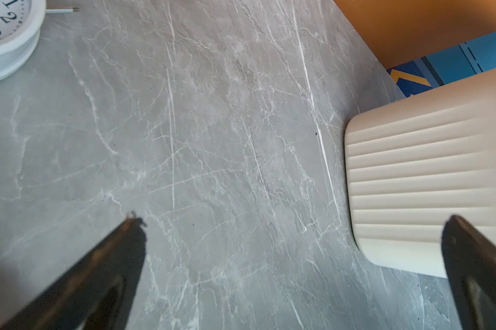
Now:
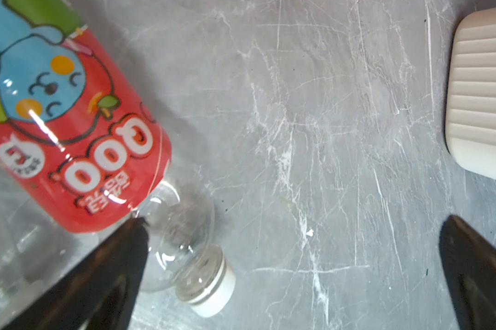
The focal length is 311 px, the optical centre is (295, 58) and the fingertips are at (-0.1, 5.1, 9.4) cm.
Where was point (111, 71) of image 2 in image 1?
out of view
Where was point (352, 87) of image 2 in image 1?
[256, 221]
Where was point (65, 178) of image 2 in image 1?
out of view
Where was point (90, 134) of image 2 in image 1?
out of view
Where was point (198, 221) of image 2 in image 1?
out of view
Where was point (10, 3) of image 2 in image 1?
out of view
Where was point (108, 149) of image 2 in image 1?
out of view
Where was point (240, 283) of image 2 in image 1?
out of view
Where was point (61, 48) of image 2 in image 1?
out of view
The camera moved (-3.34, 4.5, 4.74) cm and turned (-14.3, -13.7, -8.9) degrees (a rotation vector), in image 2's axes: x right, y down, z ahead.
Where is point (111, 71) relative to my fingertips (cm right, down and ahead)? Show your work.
Match in image 1: out of view, so can't triangulate
Depth ≈ 15.5 cm
Right of the camera = (x − centre x) × depth ÷ focal length = (111 − 295) × 15.5 ÷ 311 = -9.2 cm
Down from the camera = (y − centre y) × depth ÷ focal length = (71 − 58) × 15.5 ÷ 311 = 0.6 cm
Offset = (right, down, depth) − fingertips = (-9.2, 0.6, 15.5) − (-0.1, 5.1, 9.4) = (-9.1, -4.5, 6.1) cm
Would the fingertips close on that exact spot? no
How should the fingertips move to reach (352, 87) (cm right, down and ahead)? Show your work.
Match in image 1: (256, 221)
Lens distortion: small, but non-square pixels can throw off triangulation
Depth ≈ 30.8 cm
Right of the camera ≈ 5.6 cm
Down from the camera ≈ 2.7 cm
Offset = (right, down, depth) − fingertips = (5.6, 2.7, 30.8) − (-0.1, 5.1, 9.4) = (5.7, -2.4, 21.4) cm
Would the fingertips close on that exact spot? no
